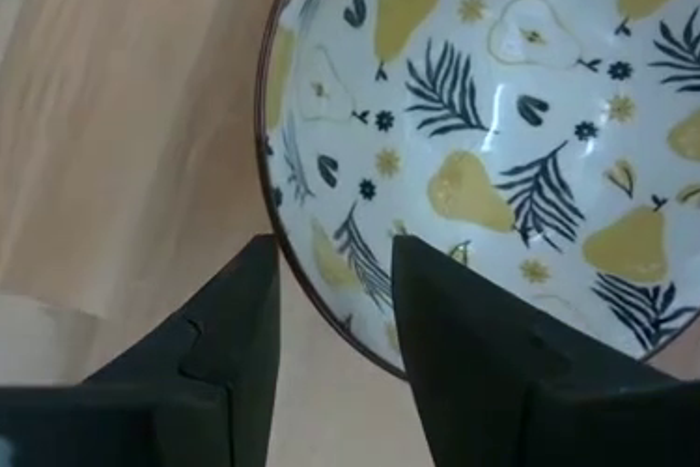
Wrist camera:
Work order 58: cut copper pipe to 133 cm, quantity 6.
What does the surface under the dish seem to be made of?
It looks like wood, or something with a wood-like finish.
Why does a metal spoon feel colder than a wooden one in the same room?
Metal conducts heat away from your hand faster than wood does.
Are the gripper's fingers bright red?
No, they're black.
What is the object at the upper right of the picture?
It is a round bowl with a printed pattern.
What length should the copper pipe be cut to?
133 cm
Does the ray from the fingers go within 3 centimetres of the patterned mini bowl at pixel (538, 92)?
No
